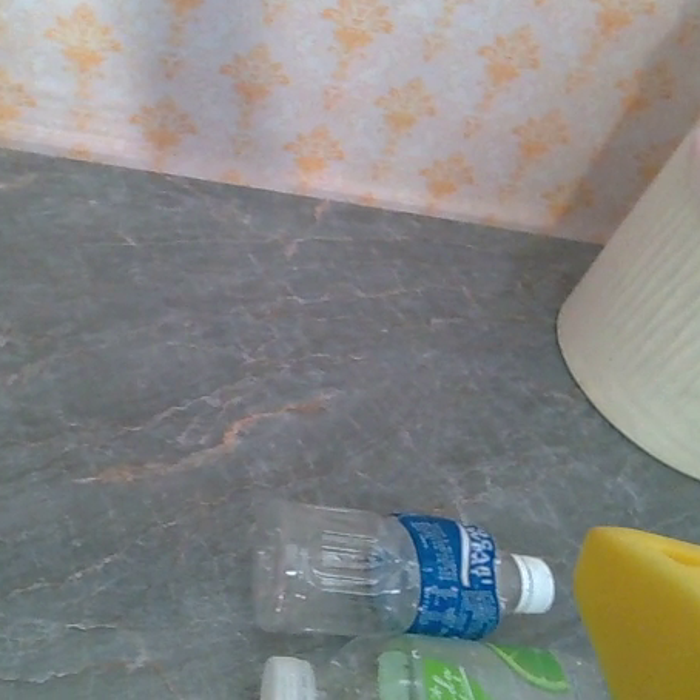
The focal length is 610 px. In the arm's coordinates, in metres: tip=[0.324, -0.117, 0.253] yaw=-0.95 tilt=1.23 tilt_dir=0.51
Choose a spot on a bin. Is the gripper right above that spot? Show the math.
Bin: pixel (691, 346)
Spot straight below the gripper: below the picture
Error right in the picture ≈ 0.337 m
Error up in the picture ≈ 0.239 m
Picture right, in the arm's axes = (cos(yaw), sin(yaw)) = (cos(-0.95), sin(-0.95)) = (0.582, -0.813)
Picture up, in the arm's axes = (-sin(yaw), cos(yaw)) = (0.813, 0.582)
Move = error right × picture right + error up × picture up = 0.337 × (0.582, -0.813) + 0.239 × (0.813, 0.582) = (0.390, -0.135) m
New position = tip + move = (0.324, -0.117) + (0.390, -0.135) = (0.714, -0.252) m
Length of the move = √(0.390² + (-0.135)²) = 0.413 m
Lined up (within 0.02 m)? 0.413 ≥ 0.02, so no
